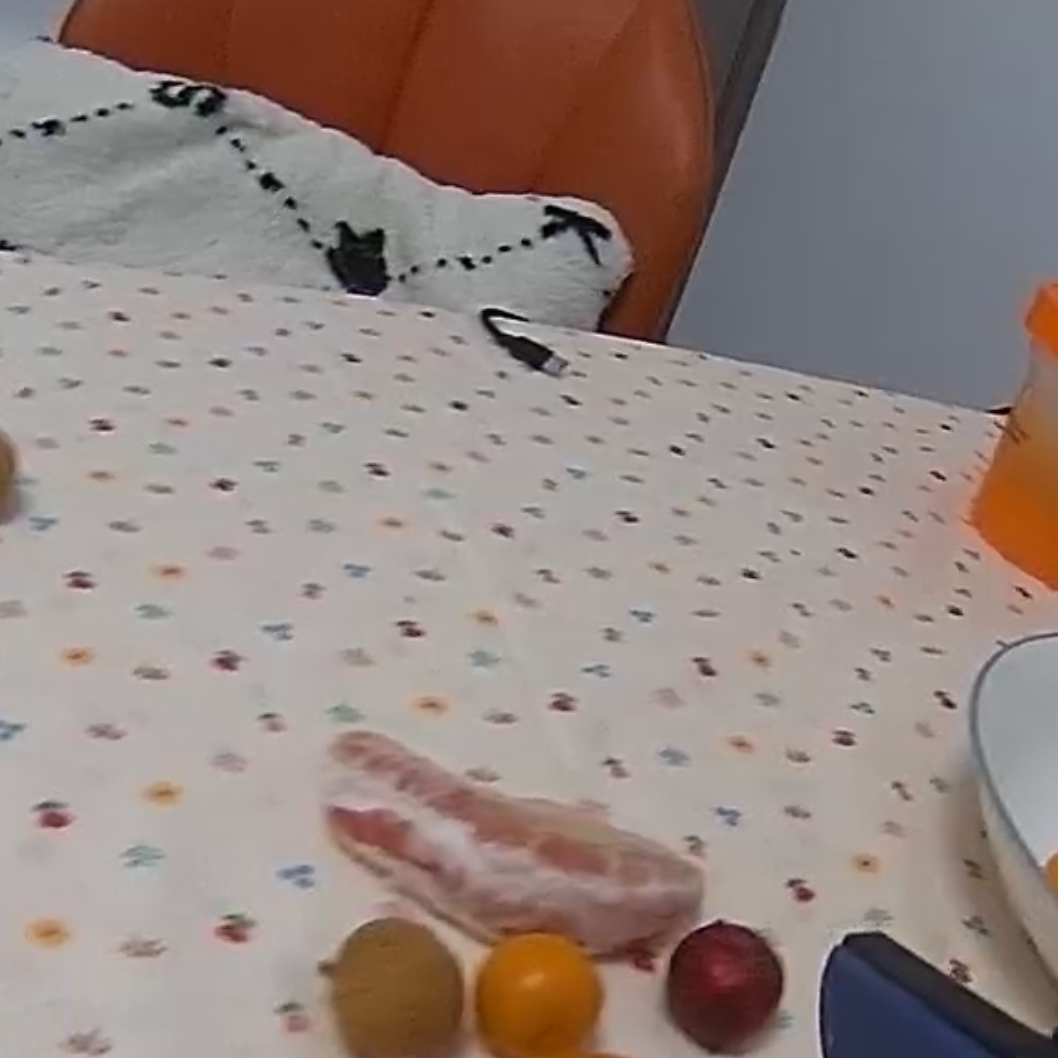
**Question:** Which is nearer the left edge of the frame, the dark red fruit at (722,987) or the peeled pink segment?
**Answer:** the peeled pink segment

**Question:** Seen from the camera, does reaching the peeled pink segment from its left put the hand between the dark red fruit at (722,987) and the peeled pink segment?
**Answer:** no

